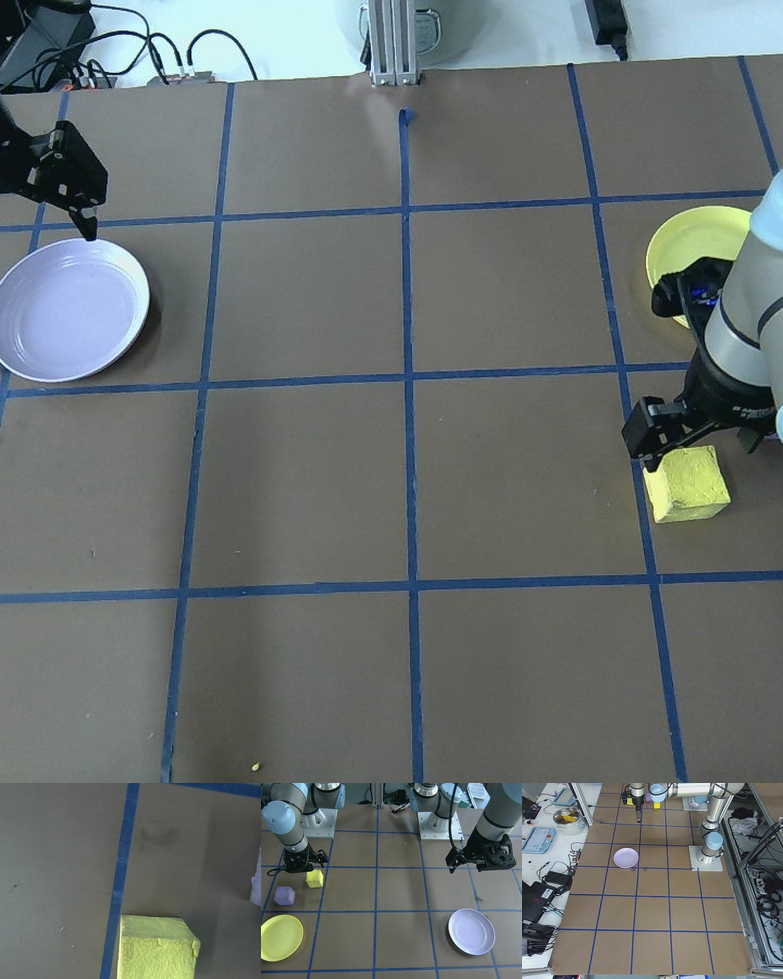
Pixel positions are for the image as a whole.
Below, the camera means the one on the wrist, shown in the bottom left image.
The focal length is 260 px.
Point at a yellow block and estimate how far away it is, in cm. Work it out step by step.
Location: (155, 967)
Edge pixels: (118, 962), (195, 967)
Size in the image = sqrt((195 - 118)^2 + (967 - 962)^2) = 77 px
Real size ≈ 5.6 cm
Depth = focal length * real size / size in the image = 260 * 5.6 / 77 = 18.9 cm
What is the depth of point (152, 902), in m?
0.24
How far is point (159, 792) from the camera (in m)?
0.22
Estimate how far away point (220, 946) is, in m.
0.26
